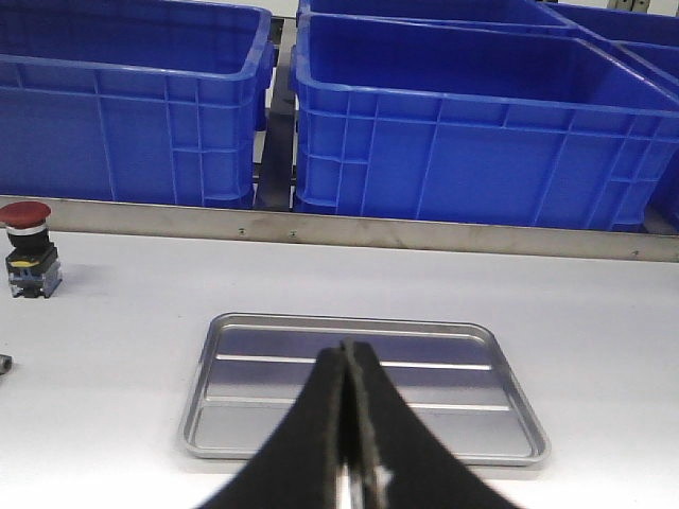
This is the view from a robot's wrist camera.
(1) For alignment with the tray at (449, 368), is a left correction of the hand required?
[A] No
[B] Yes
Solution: [A]
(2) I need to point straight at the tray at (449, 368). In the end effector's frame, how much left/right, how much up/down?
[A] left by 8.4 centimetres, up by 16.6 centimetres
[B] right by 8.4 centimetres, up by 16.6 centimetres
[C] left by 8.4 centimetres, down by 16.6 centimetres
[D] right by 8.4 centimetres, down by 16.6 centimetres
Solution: [D]
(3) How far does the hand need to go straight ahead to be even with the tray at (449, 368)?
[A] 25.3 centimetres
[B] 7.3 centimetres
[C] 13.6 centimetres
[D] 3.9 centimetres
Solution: [A]
